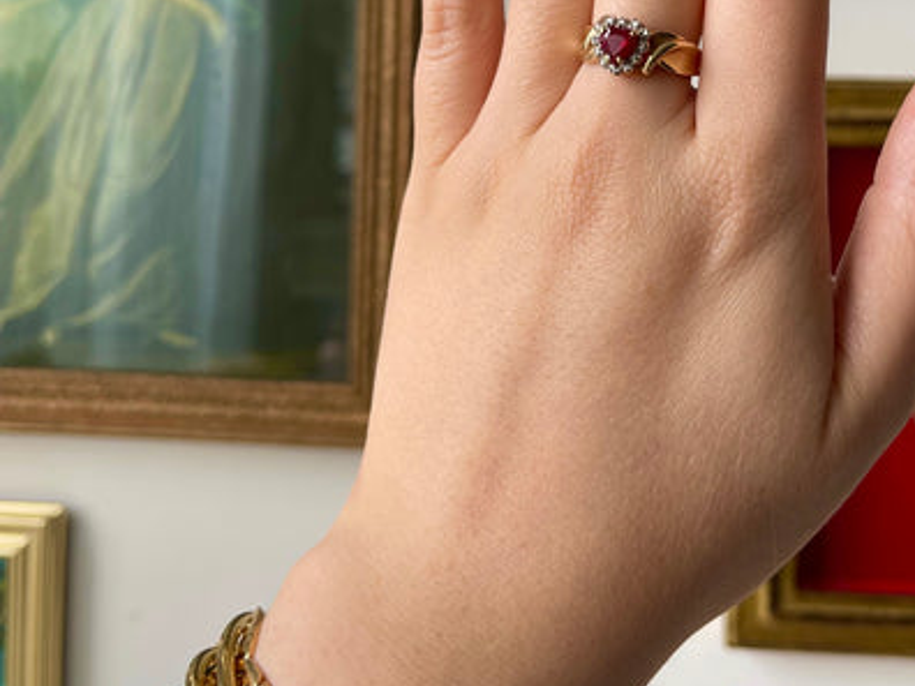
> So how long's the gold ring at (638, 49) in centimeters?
2.0 centimetres
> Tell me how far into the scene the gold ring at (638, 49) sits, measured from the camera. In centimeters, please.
38.1 centimetres
